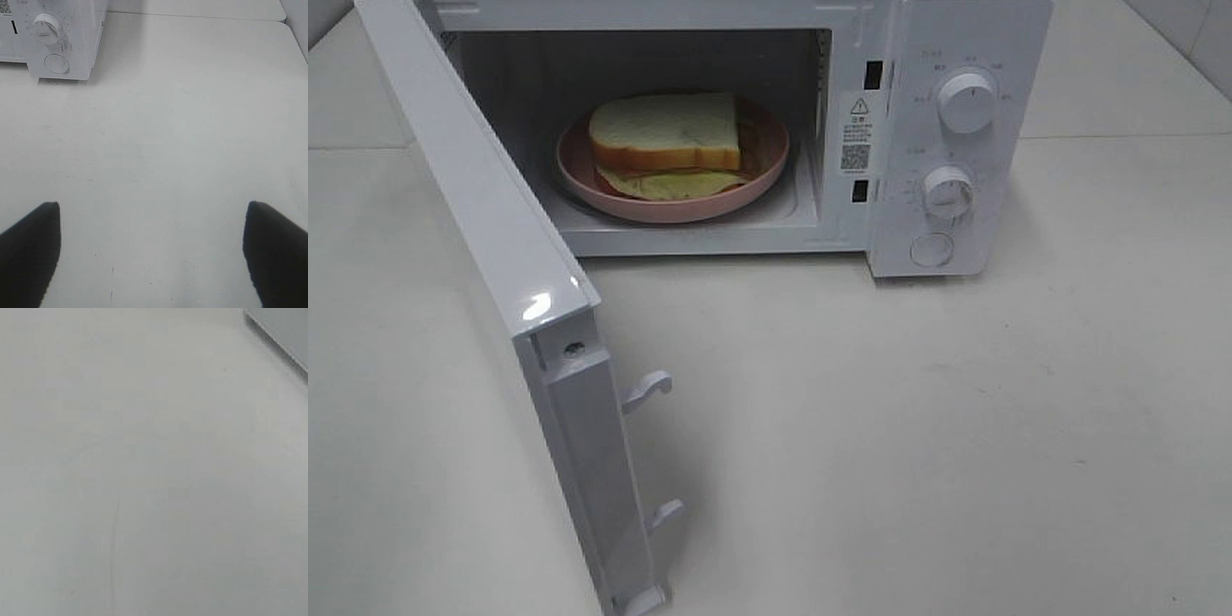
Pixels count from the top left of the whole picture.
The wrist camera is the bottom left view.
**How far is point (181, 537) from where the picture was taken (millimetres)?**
390mm or so.

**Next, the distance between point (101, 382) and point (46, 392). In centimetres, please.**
Close to 3.1cm.

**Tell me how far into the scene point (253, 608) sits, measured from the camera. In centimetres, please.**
Estimated at 36.4cm.

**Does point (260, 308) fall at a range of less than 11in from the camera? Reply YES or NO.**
NO.

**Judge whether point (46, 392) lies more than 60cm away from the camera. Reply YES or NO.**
NO.

